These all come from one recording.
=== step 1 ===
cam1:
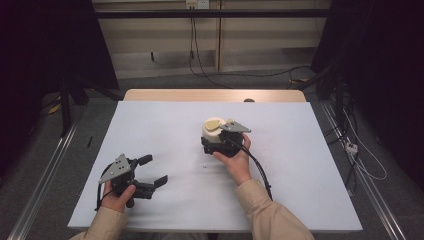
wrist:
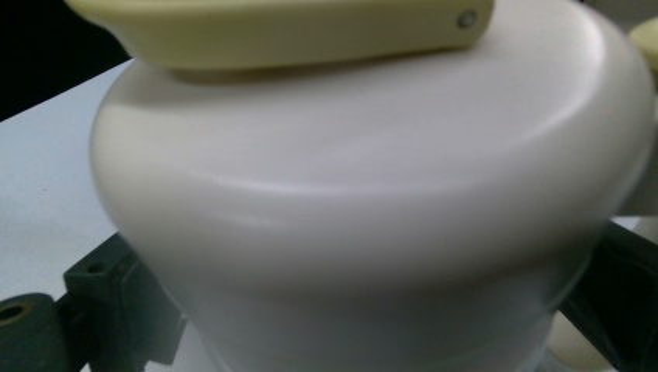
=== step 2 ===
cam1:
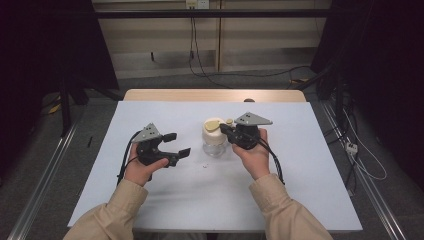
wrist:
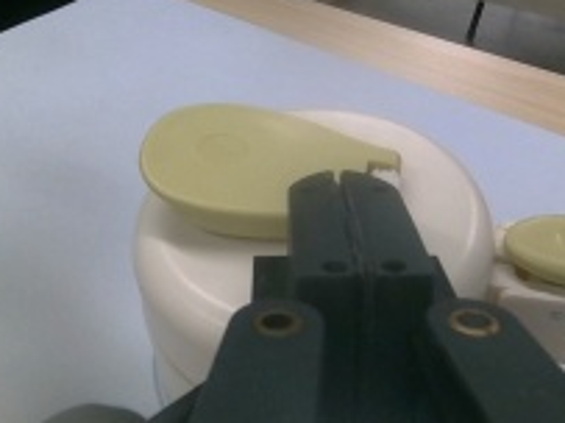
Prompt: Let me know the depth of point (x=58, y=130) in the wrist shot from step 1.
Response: About 11.5 inches

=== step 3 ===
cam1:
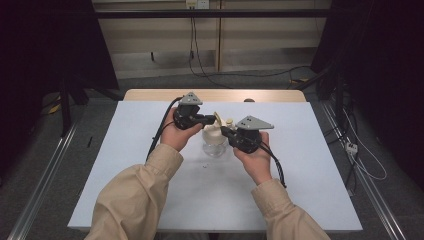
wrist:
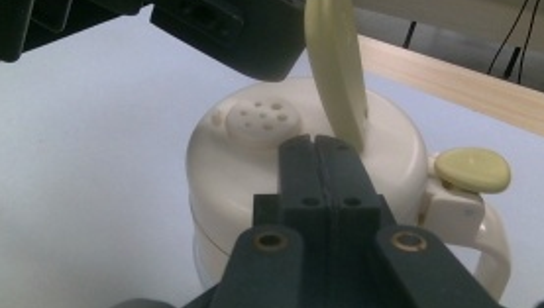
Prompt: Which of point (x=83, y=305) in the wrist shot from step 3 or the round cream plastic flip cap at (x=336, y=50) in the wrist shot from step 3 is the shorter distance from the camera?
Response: The round cream plastic flip cap at (x=336, y=50) in the wrist shot from step 3

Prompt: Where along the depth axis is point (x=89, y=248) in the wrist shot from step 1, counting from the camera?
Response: About 7.2 inches

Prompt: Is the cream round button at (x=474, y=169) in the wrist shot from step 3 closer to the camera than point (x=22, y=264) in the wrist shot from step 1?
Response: Yes

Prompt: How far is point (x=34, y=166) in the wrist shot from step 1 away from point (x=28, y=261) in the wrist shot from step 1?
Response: About 4.3 inches

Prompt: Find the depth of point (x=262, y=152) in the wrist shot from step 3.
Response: About 4.7 inches

